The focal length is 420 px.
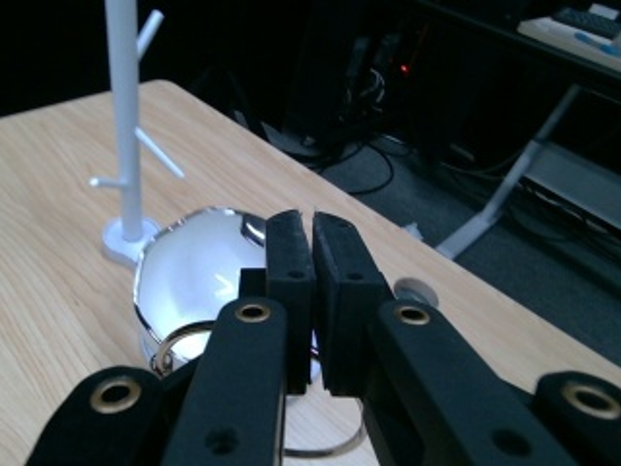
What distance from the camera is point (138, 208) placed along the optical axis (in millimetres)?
389

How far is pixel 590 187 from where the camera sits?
4.882ft

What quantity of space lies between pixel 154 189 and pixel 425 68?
1.608 m

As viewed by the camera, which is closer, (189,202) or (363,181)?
(189,202)

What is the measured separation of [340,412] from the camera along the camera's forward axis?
0.347m

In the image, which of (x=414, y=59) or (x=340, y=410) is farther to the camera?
(x=414, y=59)

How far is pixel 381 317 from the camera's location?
7.3cm

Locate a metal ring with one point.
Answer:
(181,344)

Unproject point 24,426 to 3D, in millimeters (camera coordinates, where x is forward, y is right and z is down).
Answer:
(281, -204, 138)

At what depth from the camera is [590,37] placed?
1.048 m

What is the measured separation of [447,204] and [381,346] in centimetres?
180.3

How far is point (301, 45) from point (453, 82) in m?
0.579

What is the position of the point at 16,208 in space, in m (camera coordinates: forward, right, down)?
(0.423, -0.315, -0.026)

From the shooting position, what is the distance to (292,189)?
0.555 metres

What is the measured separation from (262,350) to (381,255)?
0.445 metres

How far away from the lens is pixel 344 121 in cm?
184.7

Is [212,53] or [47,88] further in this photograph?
[212,53]

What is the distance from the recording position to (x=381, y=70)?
1874 millimetres
